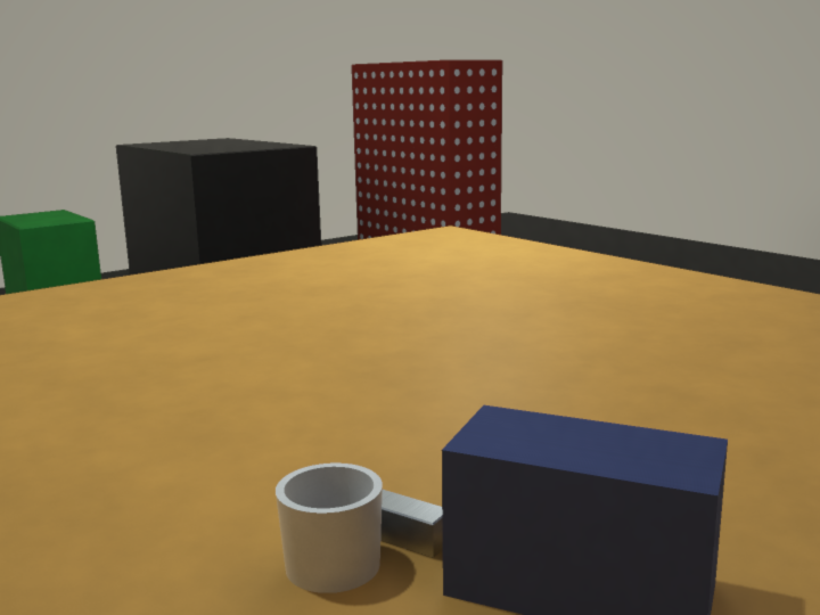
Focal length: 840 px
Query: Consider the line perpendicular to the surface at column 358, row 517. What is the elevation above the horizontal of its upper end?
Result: 3 deg
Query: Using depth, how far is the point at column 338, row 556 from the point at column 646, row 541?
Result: 0.143 m
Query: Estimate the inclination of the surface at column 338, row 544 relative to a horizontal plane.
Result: 87 deg
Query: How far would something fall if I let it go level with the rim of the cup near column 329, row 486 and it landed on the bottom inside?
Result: 0.036 m
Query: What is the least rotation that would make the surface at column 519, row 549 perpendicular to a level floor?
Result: 0 deg
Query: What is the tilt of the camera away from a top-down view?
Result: 75 deg
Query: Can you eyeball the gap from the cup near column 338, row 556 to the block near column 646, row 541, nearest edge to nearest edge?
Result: 0.035 m
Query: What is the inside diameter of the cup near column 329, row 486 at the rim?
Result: 0.045 m
